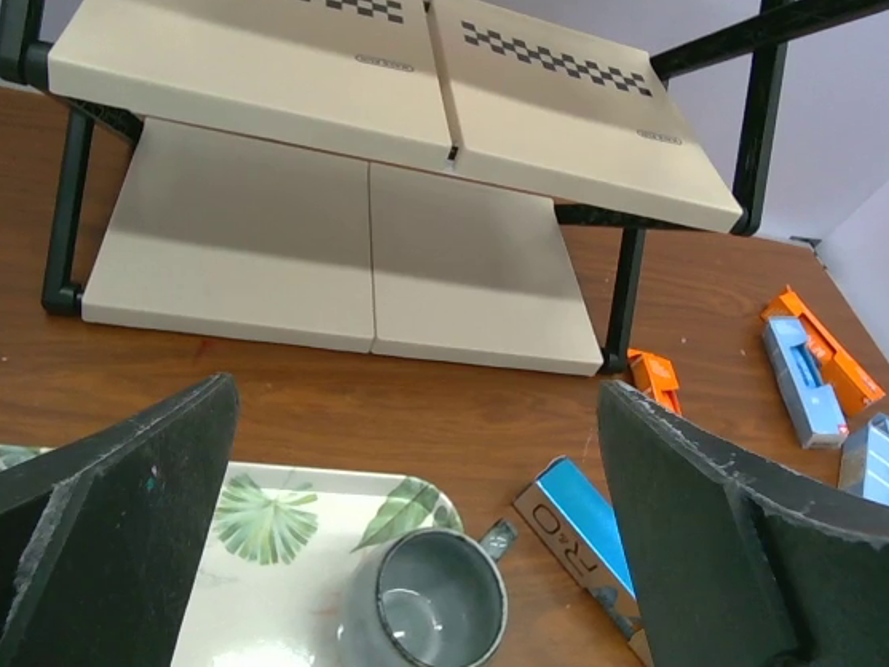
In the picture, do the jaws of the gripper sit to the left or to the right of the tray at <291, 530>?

right

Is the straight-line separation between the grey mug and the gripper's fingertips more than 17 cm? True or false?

True

